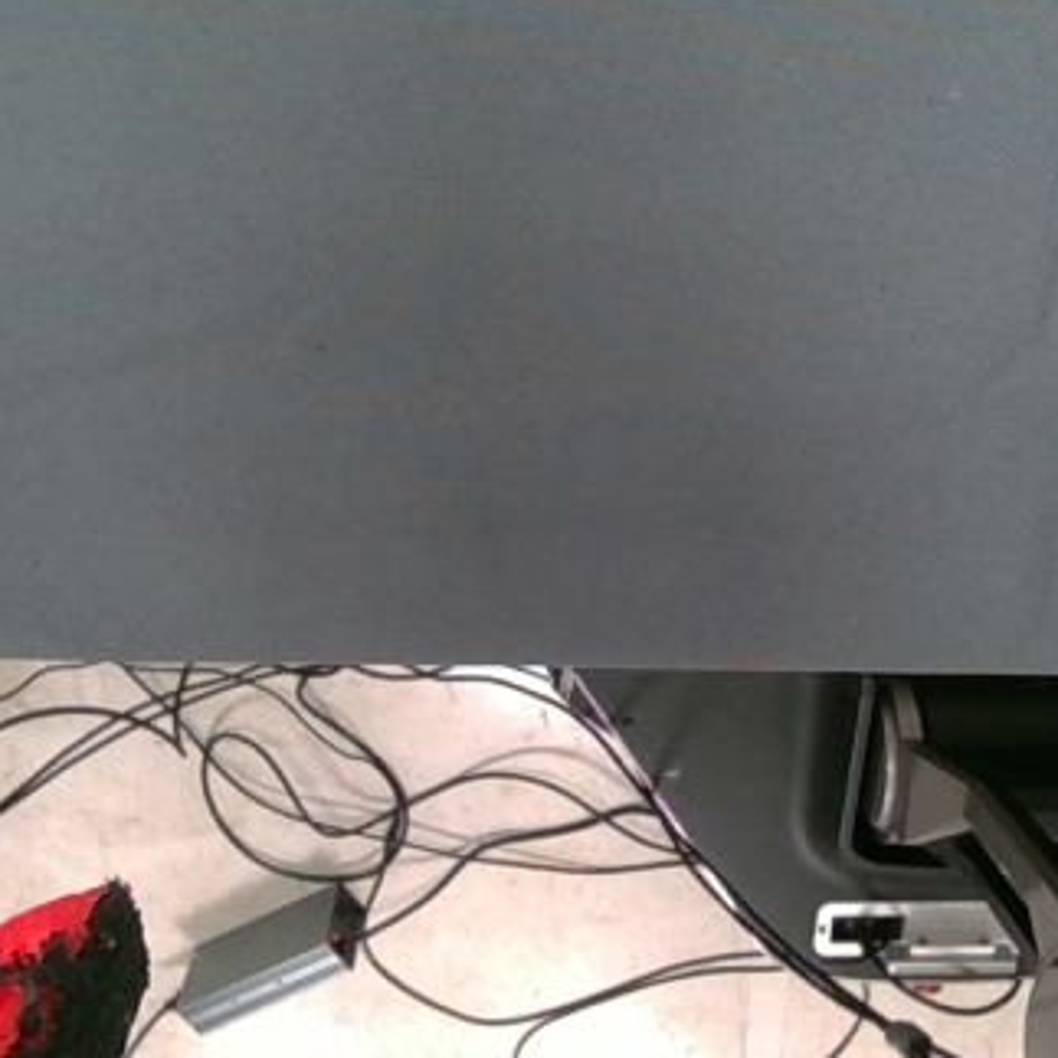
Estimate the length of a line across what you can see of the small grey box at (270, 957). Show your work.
True size ≈ 23.9 cm
Edges: (178, 999), (366, 914)
Size in the image = √((366 - 178)² + (999 - 914)²) = 206 px
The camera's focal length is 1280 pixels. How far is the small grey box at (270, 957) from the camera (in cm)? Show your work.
Depth = focal length × true size / size in the image = 1280 × 23.9 / 206 = 148.5 cm
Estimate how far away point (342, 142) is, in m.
0.204
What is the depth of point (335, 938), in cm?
144.8
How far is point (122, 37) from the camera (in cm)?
19.5
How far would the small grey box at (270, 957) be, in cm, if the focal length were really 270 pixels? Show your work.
Depth = focal length × true size / size in the image = 270 × 23.9 / 206 = 31.3 cm
